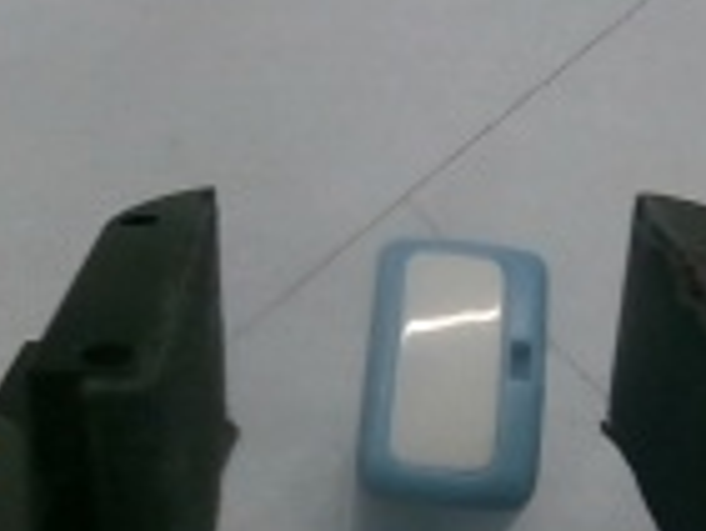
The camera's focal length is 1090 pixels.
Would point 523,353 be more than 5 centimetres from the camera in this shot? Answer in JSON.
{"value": true}
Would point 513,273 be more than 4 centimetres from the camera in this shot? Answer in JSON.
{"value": true}
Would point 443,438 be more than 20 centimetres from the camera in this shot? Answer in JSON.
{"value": false}
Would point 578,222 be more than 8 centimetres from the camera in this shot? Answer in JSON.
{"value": true}
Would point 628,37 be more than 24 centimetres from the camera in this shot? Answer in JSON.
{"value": false}
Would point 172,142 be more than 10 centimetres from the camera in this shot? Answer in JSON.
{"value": true}
